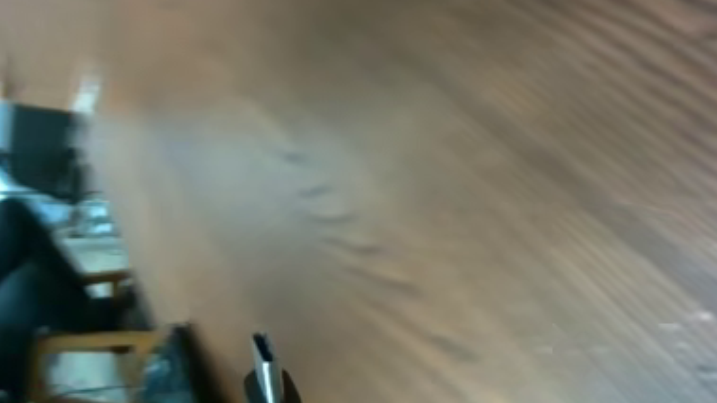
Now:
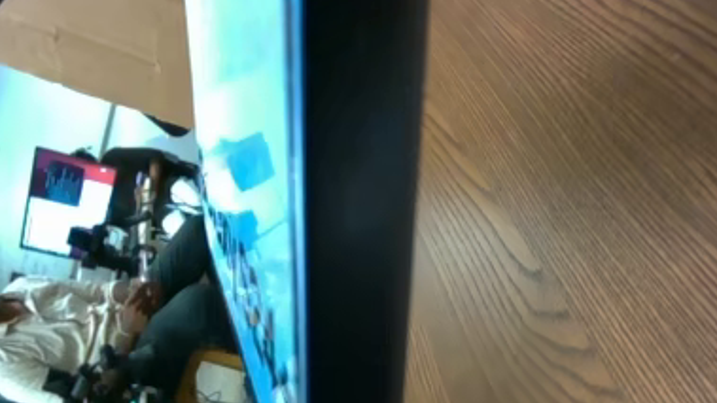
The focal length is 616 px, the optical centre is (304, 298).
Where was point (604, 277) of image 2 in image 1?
[345, 137]
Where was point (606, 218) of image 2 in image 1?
[336, 79]
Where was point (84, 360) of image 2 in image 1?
out of view
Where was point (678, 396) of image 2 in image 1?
[420, 231]
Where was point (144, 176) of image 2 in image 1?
out of view
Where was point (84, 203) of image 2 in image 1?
out of view
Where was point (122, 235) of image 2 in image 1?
out of view
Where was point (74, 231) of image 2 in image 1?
out of view
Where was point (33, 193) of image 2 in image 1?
out of view
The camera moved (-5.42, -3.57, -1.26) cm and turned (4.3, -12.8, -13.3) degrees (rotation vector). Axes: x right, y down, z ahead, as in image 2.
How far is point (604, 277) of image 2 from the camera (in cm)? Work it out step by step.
Same point in image 1: (345, 137)
Lens distortion: small
Without the rotation = (345, 137) rotated by (-4.3, 12.8, 13.3) degrees = (517, 209)
Parallax in x = 517 − 604 = -87 px
Pixels from centre = 517 − 304 = 213 px
Depth = (focal length × move right − pixels from centre × move ahead) / parallax = (616 × (-5.42) − 213 × (-1.26)) / (-87) = (-3338.72 − (-268.38)) / (-87) = -3070.34 / (-87) = 35.3 cm
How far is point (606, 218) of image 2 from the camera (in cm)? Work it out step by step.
Same point in image 1: (336, 79)
Lens distortion: small
Without the rotation = (336, 79) rotated by (-4.3, 12.8, 13.3) degrees = (521, 150)
Parallax in x = 521 − 606 = -85 px
Pixels from centre = 521 − 304 = 217 px
Depth = (focal length × move right − pixels from centre × move ahead) / parallax = (616 × (-5.42) − 217 × (-1.26)) / (-85) = (-3338.72 − (-273.42)) / (-85) = -3065.3 / (-85) = 36.1 cm
